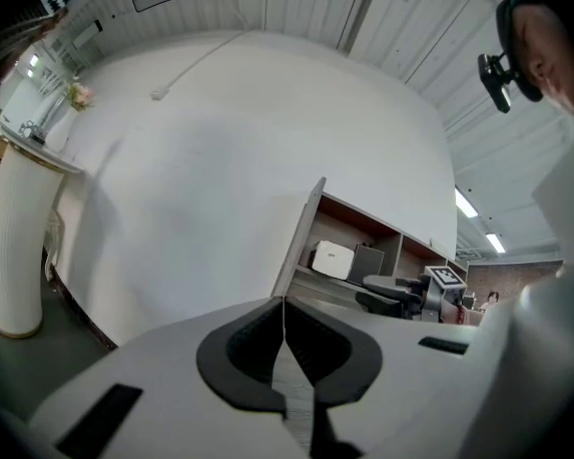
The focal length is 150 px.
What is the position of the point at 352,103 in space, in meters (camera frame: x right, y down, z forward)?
(0.375, -0.714, 0.672)

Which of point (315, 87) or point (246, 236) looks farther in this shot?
point (315, 87)

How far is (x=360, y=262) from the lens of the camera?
1.359ft

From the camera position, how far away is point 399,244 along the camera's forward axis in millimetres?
424

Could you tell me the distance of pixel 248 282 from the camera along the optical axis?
1.580ft

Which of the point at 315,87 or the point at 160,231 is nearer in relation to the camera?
the point at 160,231

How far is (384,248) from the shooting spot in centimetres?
48.7

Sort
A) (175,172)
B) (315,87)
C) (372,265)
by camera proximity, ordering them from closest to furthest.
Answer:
1. (372,265)
2. (175,172)
3. (315,87)

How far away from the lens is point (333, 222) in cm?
54.3

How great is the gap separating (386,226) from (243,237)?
1.542ft

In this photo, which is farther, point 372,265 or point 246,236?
point 246,236

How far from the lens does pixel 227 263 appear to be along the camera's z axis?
0.482 m

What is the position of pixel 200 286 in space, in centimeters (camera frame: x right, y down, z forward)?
(-29.4, 19.6, 45.8)

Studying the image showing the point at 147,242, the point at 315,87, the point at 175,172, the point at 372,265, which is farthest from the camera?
the point at 315,87

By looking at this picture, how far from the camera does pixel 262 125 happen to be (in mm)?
573

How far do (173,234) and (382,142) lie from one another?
1.037m

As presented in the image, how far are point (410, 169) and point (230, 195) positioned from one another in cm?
89.9

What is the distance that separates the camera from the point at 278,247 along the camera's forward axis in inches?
20.09

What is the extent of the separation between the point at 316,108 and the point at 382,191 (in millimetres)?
517

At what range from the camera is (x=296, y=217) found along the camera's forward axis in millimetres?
532

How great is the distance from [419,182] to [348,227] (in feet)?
1.827

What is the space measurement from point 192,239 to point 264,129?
52.7 cm

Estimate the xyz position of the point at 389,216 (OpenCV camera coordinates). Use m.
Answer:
(0.444, -0.053, 0.586)
